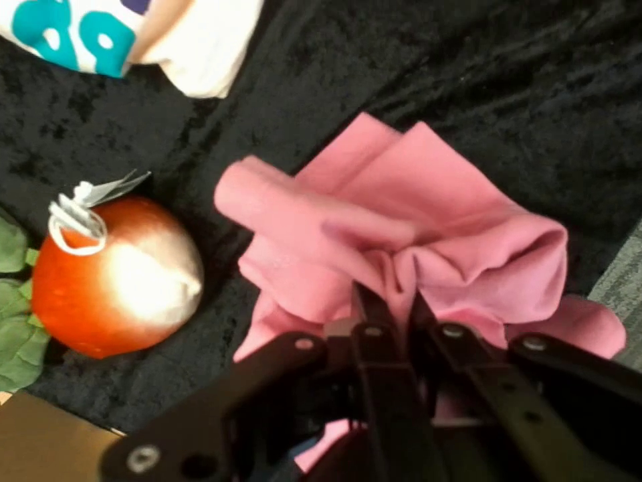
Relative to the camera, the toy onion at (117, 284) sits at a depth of 21.1 centimeters.
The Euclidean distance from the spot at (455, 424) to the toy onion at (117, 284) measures 16.2 centimeters.
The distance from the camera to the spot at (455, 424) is 9.8 centimeters.
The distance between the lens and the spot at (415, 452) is 7.8 centimeters.
